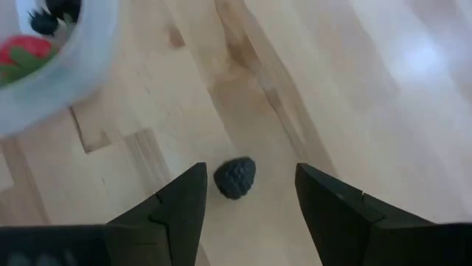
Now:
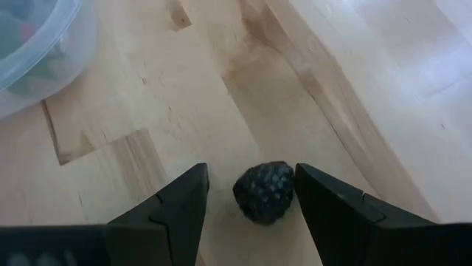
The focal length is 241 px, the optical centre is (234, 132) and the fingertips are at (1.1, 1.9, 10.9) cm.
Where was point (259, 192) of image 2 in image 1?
[231, 179]
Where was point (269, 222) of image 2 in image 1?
[237, 198]
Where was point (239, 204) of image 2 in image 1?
[217, 186]
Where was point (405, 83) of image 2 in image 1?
[341, 102]
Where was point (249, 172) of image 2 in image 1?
[224, 165]
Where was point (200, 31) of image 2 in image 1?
[192, 51]
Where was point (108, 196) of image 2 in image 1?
[123, 178]
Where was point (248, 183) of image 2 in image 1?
[224, 173]
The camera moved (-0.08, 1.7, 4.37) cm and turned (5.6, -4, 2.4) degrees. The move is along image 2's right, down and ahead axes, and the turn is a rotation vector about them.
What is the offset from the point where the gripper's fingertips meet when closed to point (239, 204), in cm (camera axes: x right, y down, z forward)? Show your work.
In image 1: (217, 186)
Lens distortion: small
Corrected for the turn = (217, 186) rotated by (-5.6, 4, -2.4) degrees = (236, 212)
Shift in y = 212 − 204 = 8 px, too small to triangulate
Depth by eye ≈ 10.2 cm
Right of the camera = (x − centre x) × depth / focal length = (239 − 234) × 10.2 / 241 = 0.2 cm
Down from the camera = (y − centre y) × depth / focal length = (204 − 132) × 10.2 / 241 = 3.0 cm
Offset = (right, down, depth) − fingertips = (0.2, 3.0, 10.2) − (1.1, 1.9, 10.9) = (-0.9, 1.1, -0.7) cm
Between the fingers? yes
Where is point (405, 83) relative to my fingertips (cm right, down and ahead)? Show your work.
In image 1: (341, 102)
Lens distortion: small
Corrected for the turn = (341, 102) rotated by (-5.6, 4, -2.4) degrees = (360, 120)
Shift in x = 360 − 405 = -45 px
Pixels from centre = 360 − 234 = 126 px
Depth = (focal length × move right − pixels from centre × move ahead) / shift = (241 × (-0.08) − 126 × 4.37) / (-45) = (-19.28 − 550.62) / (-45) = -569.9 / (-45) = 12.7 cm
Right of the camera = (x − centre x) × depth / focal length = (405 − 234) × 12.7 / 241 = 9.0 cm
Down from the camera = (y − centre y) × depth / focal length = (83 − 132) × 12.7 / 241 = -2.6 cm
Offset = (right, down, depth) − fingertips = (9.0, -2.6, 12.7) − (1.1, 1.9, 10.9) = (7.9, -4.5, 1.8) cm
Between the fingers? no
